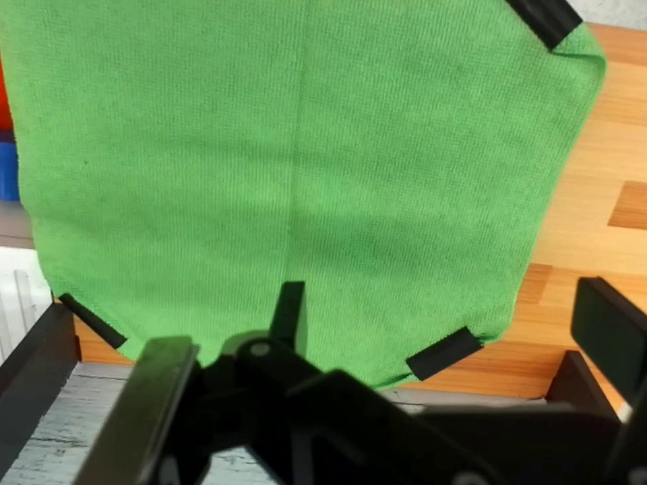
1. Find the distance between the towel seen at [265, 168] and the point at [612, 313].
Roughly 197 millimeters.
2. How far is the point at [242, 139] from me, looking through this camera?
Roughly 276 millimeters.
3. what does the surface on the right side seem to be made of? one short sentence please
it seems to be made of light brown wood.
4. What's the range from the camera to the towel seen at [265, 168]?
The camera is 282 millimeters from the towel seen at [265, 168].
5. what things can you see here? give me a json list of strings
["green cloth", "strips of black tape", "wooden surface", "black gripper", "blue object at the left edge", "red-orange object at the left edge"]
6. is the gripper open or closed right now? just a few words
it looks open
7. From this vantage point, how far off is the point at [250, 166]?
Around 283 millimeters.
